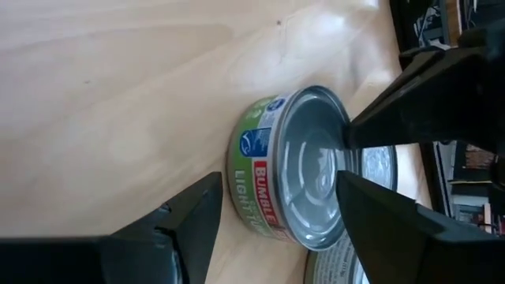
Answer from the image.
[request] Quick one: fingertip distance to the green-labelled tin at pixel column 271, row 177 (millimeters)? Answer in JSON.
[reply] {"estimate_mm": 3}
